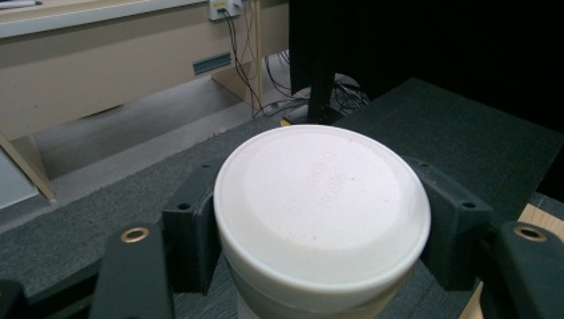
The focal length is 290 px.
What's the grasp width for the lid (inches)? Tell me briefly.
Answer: Maybe 2.2 inches.
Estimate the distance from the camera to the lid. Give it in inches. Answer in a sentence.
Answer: It's roughly 2.9 inches from the lens.
